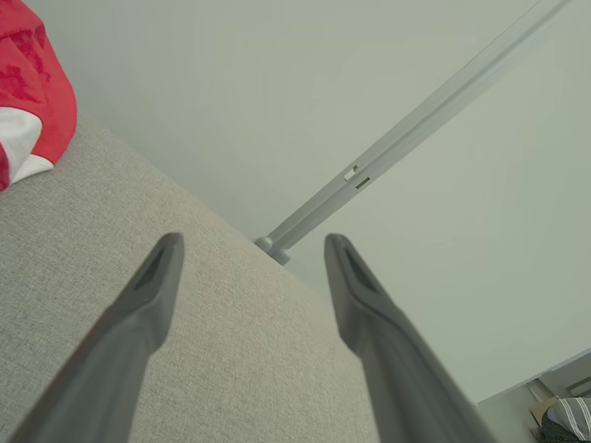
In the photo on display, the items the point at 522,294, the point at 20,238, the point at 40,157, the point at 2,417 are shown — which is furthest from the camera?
the point at 522,294

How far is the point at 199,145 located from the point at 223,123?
2.39 inches

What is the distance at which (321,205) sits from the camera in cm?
76.2

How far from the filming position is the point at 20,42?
0.763ft

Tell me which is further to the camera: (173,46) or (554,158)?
(554,158)

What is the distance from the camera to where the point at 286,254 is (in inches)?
31.72

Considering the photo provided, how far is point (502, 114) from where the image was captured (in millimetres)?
732

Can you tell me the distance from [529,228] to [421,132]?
1.253ft

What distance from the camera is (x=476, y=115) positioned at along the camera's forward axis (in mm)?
725

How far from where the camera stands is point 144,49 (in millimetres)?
550

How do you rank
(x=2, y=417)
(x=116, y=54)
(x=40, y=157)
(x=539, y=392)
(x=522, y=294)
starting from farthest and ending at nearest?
(x=539, y=392) > (x=522, y=294) > (x=116, y=54) > (x=40, y=157) > (x=2, y=417)

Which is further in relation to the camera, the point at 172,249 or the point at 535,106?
the point at 535,106

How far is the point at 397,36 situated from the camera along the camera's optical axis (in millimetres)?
619

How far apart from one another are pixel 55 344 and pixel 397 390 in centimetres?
20.0

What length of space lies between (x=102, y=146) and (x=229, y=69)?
32.6 cm

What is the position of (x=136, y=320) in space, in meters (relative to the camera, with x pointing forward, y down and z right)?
(0.075, 0.022, -0.036)

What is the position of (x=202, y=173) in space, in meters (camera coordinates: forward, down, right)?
(0.679, -0.095, -0.181)

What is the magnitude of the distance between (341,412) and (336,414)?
11 millimetres

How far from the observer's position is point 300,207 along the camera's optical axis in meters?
0.754

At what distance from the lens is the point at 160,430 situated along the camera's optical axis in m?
0.199

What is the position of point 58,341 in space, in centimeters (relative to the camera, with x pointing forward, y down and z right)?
(18.7, 7.1, -13.8)

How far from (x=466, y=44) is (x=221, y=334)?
0.639m
